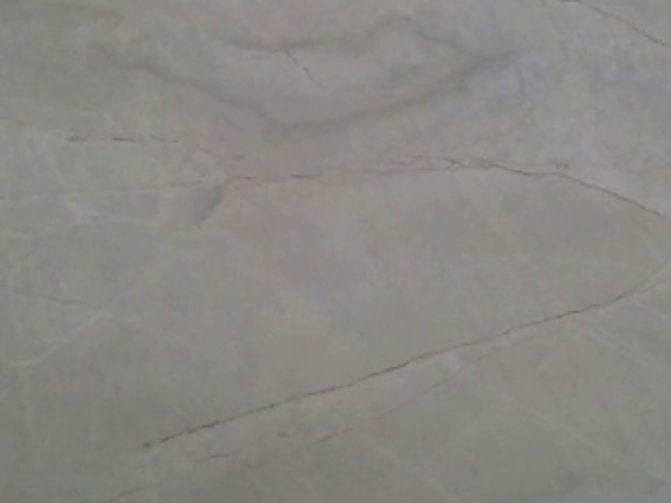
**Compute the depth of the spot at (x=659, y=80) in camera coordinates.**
20.6 centimeters.

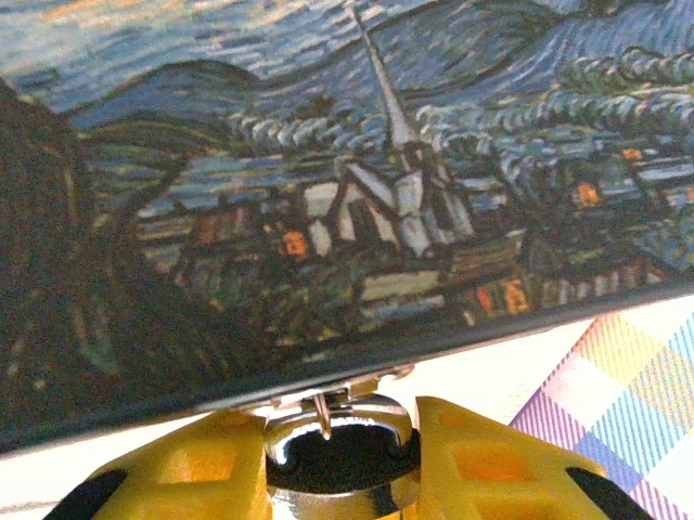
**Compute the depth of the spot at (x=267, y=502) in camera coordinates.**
7.3 centimeters.

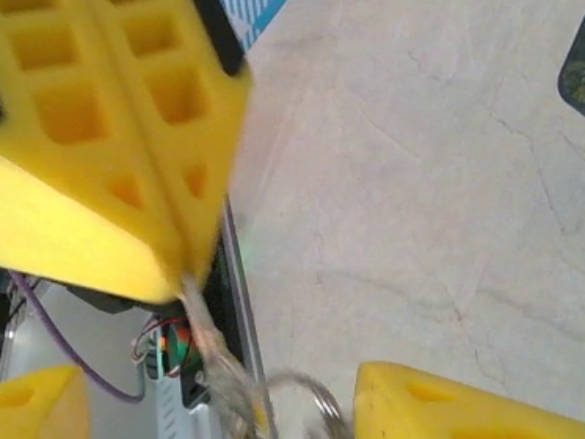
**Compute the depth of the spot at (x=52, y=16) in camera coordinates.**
9.4 centimeters.

